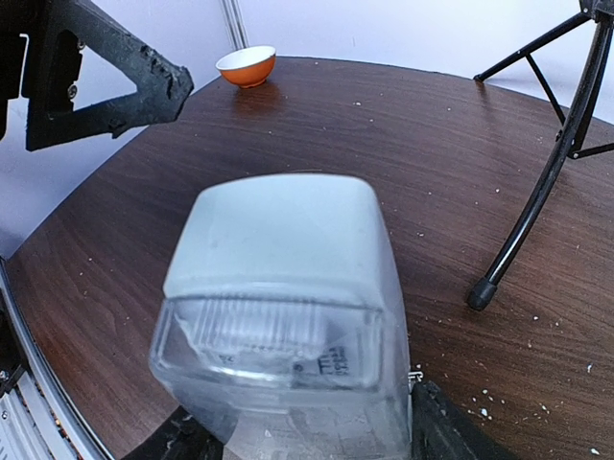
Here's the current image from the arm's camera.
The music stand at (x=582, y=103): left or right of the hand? Right
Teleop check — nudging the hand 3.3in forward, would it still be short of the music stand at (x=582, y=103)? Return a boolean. True
